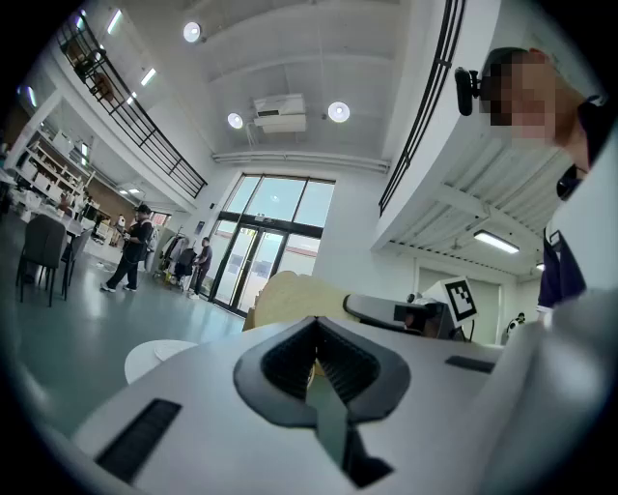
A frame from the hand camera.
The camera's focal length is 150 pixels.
Which one's nearer, pixel 319,265 or pixel 243,256? -> Pixel 319,265.
how far away is pixel 411,260 from the camera in this shot
Roughly is fine. Don't use digits. -> Two hundred ninety-three centimetres.
Range to pixel 435,262? Roughly is fine. Don't use digits. -> Two hundred eighty-two centimetres.
How far is it from pixel 411,260 over to pixel 435,262? Roughly is fine. Don't use digits. -> Sixty-seven centimetres.
Is pixel 191,252 in front of pixel 229,219, as seen from the camera? True or false? -> True.
Tell me the distance from the viewpoint to pixel 345,263. Roughly is fine. Don't use digits. -> Three hundred fourteen centimetres.
Using depth, how far is pixel 243,256 from pixel 191,252? Roughly is fine. Don't use digits. -> One hundred forty-two centimetres.
